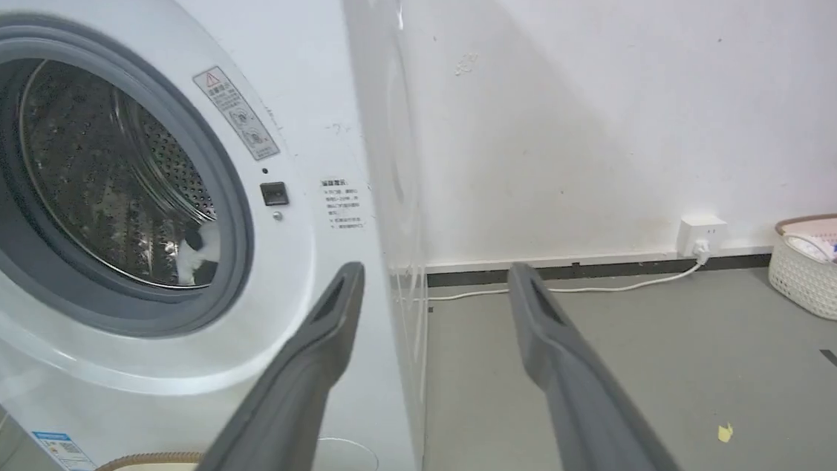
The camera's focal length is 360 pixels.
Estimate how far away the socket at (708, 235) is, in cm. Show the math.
Actual span ≈ 10.8 cm
Opposite edges: (678, 235), (725, 235)
Span in the image = 725 − 678 = 47 px
Depth = focal length × actual span / span in the image = 360 × 10.8 / 47 = 82.7 cm
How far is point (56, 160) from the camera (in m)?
0.498
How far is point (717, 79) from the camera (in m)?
0.734
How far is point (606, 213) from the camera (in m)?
0.884
